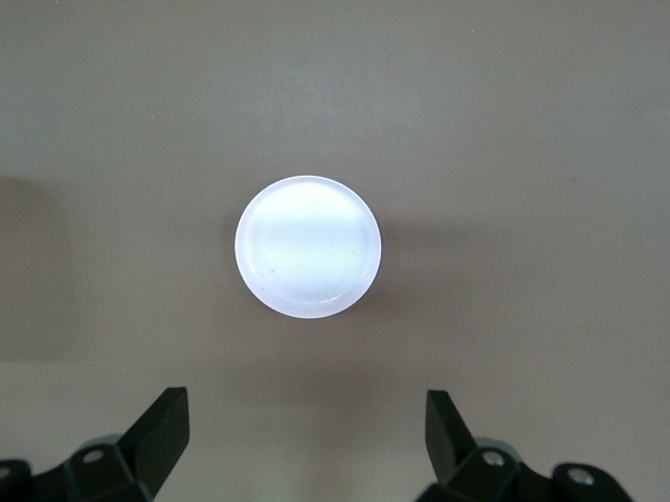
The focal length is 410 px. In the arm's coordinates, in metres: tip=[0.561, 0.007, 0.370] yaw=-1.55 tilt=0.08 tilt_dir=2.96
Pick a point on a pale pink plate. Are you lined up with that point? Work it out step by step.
Pale pink plate: at (308, 245)
Spot straight below the gripper: (330, 243)
Offset right in the picture ≈ -0.029 m
Offset up in the picture ≈ -0.002 m
Picture right, in the arm's axes = (cos(yaw), sin(yaw)) = (cos(-1.55), sin(-1.55)) = (0.021, -1.000)
Picture up, in the arm's axes = (-sin(yaw), cos(yaw)) = (1.000, 0.021)
Move = offset right × picture right + offset up × picture up = -0.029 × (0.021, -1.000) + (-0.002) × (1.000, 0.021) = (-0.003, 0.029) m
Target = tip + move = (0.561, 0.007) + (-0.003, 0.029) = (0.558, 0.036) m
Distance to move = √((-0.003)² + 0.029²) = 0.029 m
Lined up (within 0.02 m)? 0.029 ≥ 0.02, so no
